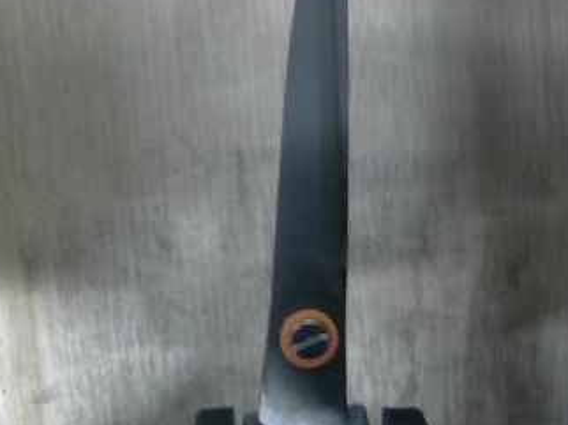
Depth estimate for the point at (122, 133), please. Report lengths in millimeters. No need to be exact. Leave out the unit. 181
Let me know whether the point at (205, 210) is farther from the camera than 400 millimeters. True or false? false
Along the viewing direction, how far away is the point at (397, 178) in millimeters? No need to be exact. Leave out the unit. 189
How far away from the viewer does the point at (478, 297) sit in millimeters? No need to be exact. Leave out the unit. 196
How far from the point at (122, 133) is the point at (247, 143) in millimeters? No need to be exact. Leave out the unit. 28
